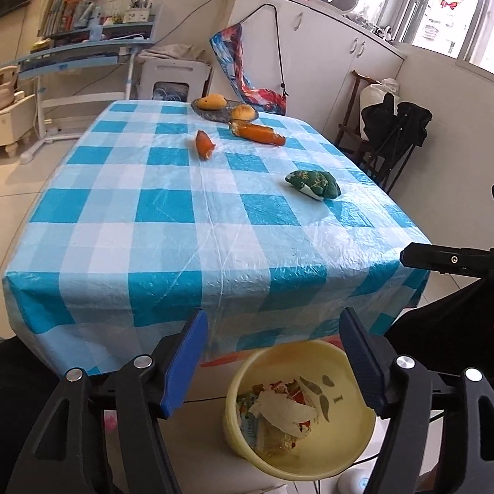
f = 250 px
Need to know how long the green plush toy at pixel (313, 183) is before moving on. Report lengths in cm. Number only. 6.7
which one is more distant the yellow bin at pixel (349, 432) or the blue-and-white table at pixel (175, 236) yellow bin
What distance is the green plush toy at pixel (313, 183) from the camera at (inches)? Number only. 12.1
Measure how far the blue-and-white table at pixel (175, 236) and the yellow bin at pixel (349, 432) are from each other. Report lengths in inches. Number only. 15.8
